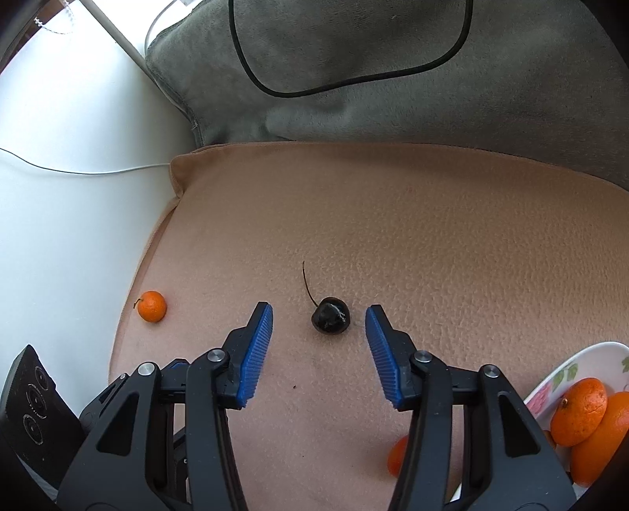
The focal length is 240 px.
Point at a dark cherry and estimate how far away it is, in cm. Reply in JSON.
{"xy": [330, 318], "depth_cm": 14.6}
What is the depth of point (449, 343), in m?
0.125
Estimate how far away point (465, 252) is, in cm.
14.3
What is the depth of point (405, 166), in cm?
18.5
